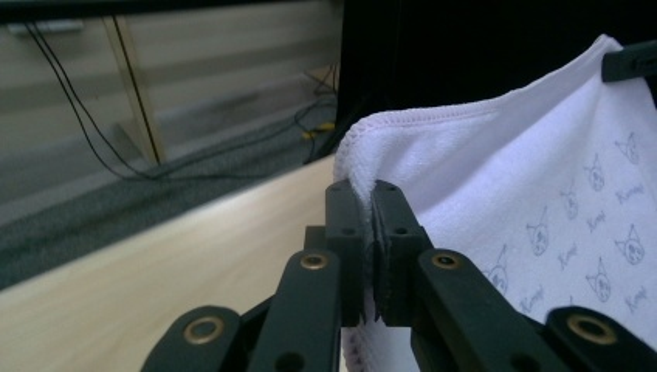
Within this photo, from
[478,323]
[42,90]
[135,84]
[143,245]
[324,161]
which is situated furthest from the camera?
[135,84]

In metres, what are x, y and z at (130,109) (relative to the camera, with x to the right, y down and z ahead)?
(-0.746, -0.290, 1.269)

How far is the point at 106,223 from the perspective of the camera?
1.196 m

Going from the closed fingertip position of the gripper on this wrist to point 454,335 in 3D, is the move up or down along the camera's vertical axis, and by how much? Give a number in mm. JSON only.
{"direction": "down", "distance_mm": 17}

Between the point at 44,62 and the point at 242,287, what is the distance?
1146mm

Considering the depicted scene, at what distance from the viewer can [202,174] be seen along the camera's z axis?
144.3 cm

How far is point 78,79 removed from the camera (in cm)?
110.0

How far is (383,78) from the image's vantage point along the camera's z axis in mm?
1476

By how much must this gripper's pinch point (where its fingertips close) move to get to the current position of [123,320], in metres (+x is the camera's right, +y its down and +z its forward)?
(-0.195, 0.115, 0.189)

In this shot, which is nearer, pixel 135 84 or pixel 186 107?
pixel 135 84

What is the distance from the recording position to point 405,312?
0.079 metres

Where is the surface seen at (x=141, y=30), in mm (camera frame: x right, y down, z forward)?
(-641, -537, 1152)

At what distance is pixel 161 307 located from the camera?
12.31 inches

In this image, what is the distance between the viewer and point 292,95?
2.082m

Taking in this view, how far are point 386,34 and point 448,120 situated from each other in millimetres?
1367

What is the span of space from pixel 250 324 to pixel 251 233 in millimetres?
337

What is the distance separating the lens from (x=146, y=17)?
1.144 meters

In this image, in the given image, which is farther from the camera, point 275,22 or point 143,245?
point 275,22

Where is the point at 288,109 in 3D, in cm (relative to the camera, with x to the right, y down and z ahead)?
(-22.0, -44.1, 194.6)

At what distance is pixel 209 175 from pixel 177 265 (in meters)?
1.150

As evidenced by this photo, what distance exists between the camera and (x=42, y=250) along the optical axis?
109.3 centimetres

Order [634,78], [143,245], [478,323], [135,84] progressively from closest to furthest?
1. [478,323]
2. [634,78]
3. [143,245]
4. [135,84]

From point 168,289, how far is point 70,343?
0.083 m

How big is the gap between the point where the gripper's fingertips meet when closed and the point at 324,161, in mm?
395

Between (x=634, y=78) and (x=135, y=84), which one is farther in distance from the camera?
(x=135, y=84)

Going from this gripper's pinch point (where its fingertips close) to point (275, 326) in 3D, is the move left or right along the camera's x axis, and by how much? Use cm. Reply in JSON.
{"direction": "left", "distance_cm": 1.9}

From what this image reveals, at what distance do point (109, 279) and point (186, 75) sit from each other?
1203mm
